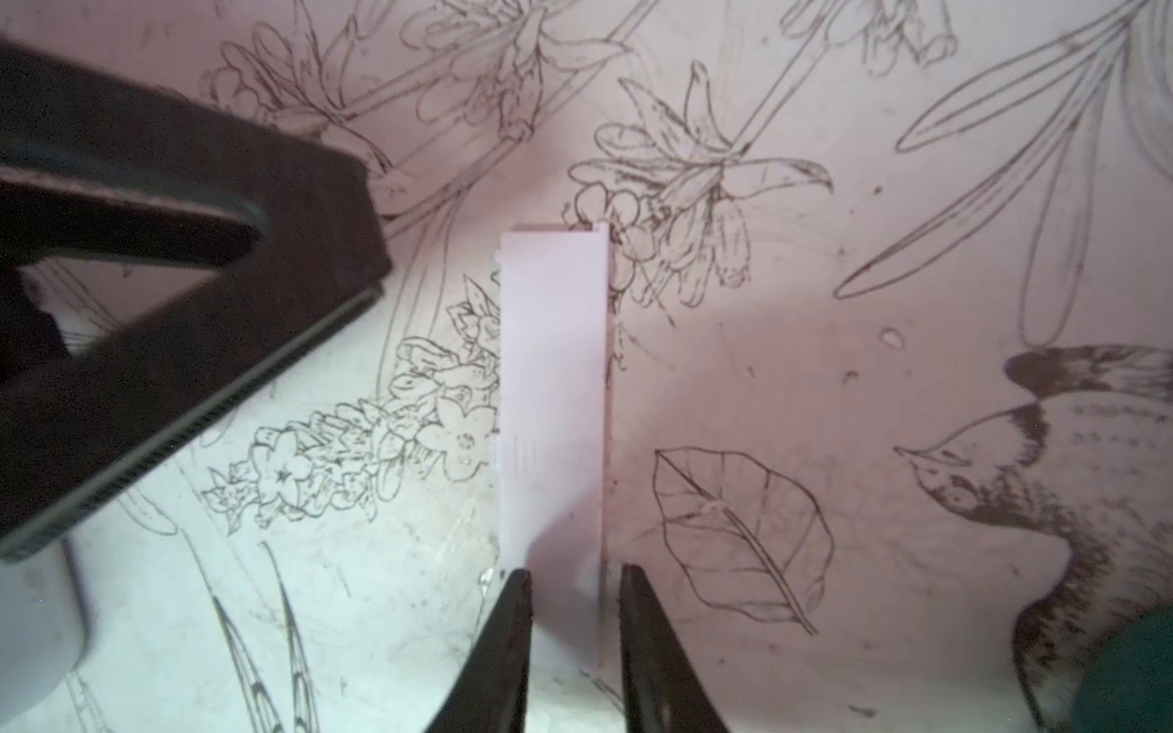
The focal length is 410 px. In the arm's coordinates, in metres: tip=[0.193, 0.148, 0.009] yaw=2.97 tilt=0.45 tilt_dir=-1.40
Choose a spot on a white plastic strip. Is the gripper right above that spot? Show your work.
White plastic strip: pixel (551, 263)
Going straight down, the gripper lands at: (581, 584)
Error right in the picture ≈ -0.007 m
Error up in the picture ≈ 0.071 m
Picture right, in the arm's axes = (cos(yaw), sin(yaw)) = (cos(2.97), sin(2.97)) = (-0.985, 0.171)
Picture up, in the arm's axes = (-sin(yaw), cos(yaw)) = (-0.171, -0.985)
Move = error right × picture right + error up × picture up = -0.007 × (-0.985, 0.171) + 0.071 × (-0.171, -0.985) = (-0.005, -0.071) m
Target = tip + move = (0.193, 0.148) + (-0.005, -0.071) = (0.188, 0.077) m
Distance to move = √((-0.005)² + (-0.071)²) = 0.071 m
Lined up (within 0.02 m)? 0.071 ≥ 0.02, so no
